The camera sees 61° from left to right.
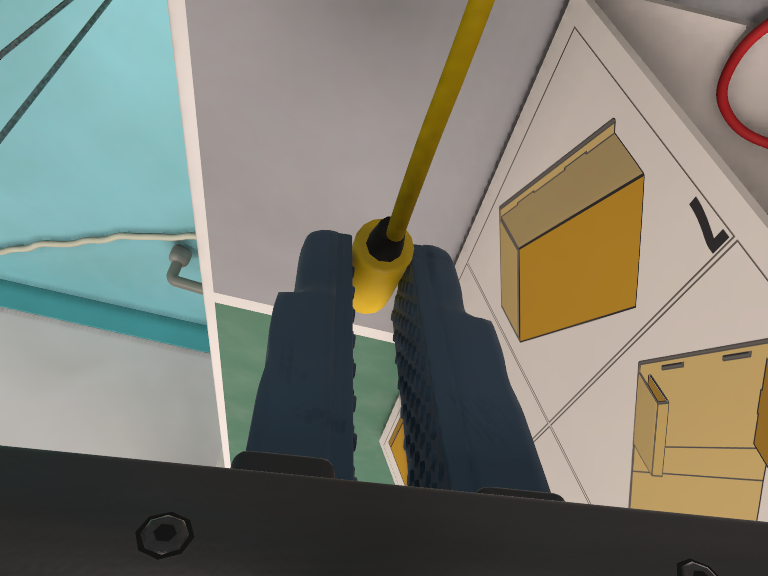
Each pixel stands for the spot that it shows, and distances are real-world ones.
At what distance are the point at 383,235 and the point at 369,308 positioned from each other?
3.2 cm

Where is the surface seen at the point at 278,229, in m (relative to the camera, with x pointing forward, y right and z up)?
(0.344, -0.055, 0.031)

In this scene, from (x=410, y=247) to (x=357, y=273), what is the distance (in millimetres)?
13

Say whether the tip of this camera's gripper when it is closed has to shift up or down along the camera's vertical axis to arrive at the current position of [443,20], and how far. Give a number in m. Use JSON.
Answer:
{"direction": "up", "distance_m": 0.091}

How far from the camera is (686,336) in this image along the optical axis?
195 millimetres

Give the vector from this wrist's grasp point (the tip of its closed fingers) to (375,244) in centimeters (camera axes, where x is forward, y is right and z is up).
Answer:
(-2.0, 0.1, 0.6)

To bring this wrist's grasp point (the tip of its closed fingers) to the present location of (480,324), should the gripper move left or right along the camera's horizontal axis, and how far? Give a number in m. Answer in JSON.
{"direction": "right", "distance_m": 0.021}

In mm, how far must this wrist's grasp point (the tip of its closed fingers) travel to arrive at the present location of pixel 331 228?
187

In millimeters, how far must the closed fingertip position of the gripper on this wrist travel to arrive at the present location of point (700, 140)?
97

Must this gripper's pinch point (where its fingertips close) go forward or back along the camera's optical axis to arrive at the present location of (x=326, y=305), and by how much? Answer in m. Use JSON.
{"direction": "back", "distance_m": 0.036}

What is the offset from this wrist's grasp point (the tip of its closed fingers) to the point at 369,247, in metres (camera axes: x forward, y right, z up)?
(-0.016, 0.000, 0.006)

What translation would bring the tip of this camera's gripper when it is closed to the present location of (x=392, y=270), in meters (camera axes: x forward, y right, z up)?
(-0.016, 0.004, 0.001)

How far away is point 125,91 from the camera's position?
1435mm

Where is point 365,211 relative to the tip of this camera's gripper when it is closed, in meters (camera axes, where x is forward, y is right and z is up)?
(0.168, -0.006, 0.035)

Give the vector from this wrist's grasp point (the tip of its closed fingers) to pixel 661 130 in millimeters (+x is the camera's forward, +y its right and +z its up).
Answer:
(33, 82, 42)

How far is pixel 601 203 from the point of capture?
21.7cm

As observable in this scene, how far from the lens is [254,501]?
0.061 m

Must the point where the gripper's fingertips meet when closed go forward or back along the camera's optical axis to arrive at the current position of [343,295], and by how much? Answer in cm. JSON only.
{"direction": "back", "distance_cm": 3.0}

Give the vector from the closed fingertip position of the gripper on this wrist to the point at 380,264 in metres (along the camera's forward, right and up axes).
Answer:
(-0.016, 0.002, 0.002)
